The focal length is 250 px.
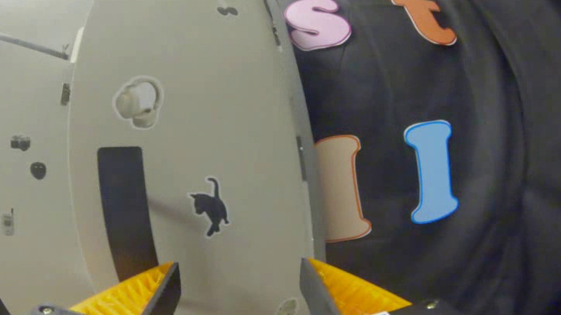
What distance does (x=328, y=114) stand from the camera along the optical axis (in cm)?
67.5

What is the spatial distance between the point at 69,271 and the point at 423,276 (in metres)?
0.949

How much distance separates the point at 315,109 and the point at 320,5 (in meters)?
0.430

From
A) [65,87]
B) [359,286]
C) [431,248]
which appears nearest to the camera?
[359,286]

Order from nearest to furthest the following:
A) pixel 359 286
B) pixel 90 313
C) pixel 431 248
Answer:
pixel 90 313 < pixel 359 286 < pixel 431 248

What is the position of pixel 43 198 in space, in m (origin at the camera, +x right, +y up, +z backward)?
(-0.455, -0.092, -0.312)

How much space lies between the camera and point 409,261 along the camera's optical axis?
2.022ft

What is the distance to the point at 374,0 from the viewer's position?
64.6 centimetres

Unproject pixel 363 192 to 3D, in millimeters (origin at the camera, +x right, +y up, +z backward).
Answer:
(232, -106, -650)

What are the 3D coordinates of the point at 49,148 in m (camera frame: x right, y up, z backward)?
(-0.471, 0.026, -0.344)

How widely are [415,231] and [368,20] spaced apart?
737 mm

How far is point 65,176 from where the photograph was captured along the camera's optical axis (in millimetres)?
381

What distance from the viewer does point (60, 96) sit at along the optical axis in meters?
0.382

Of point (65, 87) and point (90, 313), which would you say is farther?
point (65, 87)

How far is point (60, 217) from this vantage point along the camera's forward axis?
1.122 feet

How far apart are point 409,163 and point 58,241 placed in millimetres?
879

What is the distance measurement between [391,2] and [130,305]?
0.994 meters

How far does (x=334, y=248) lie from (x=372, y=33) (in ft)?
2.411

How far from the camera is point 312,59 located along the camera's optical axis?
27.02 inches

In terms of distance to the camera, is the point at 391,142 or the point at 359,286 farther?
the point at 391,142

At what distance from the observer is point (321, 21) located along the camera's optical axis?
68.2 cm

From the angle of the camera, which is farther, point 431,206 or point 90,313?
point 431,206

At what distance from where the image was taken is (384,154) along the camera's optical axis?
0.644m
